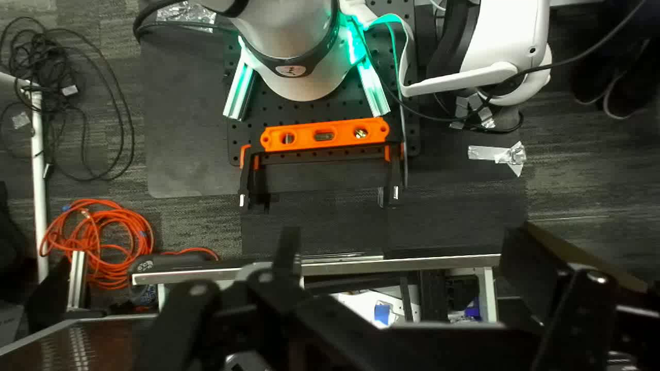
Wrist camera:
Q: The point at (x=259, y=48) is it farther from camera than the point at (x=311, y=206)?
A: nope
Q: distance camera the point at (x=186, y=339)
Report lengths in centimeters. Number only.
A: 8.8
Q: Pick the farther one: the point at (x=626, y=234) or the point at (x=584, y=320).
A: point at (x=626, y=234)
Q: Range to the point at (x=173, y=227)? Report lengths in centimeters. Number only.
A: 139.5
